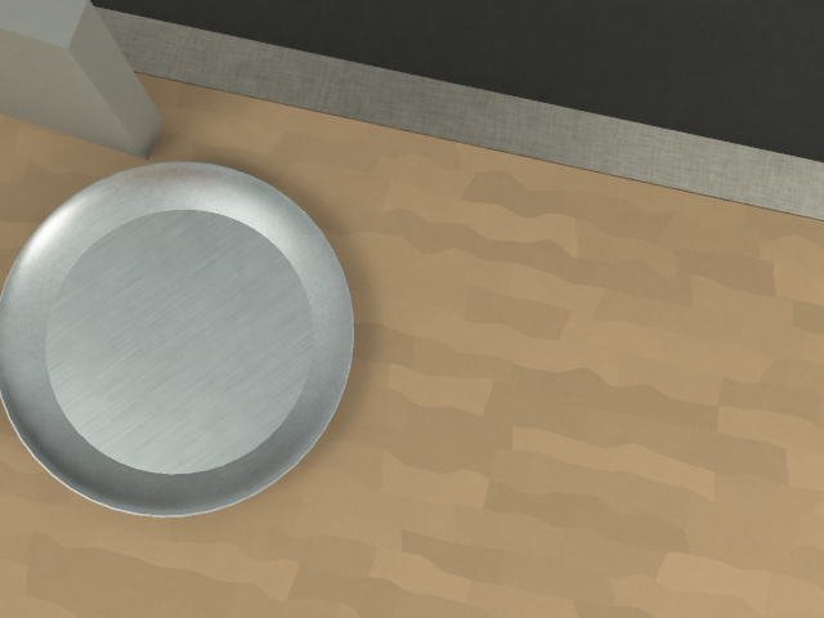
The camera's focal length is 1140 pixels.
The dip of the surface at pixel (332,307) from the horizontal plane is 34°.
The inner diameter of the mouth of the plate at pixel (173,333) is 262 millimetres.
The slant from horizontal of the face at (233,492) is 40°.
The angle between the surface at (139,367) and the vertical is 90°.
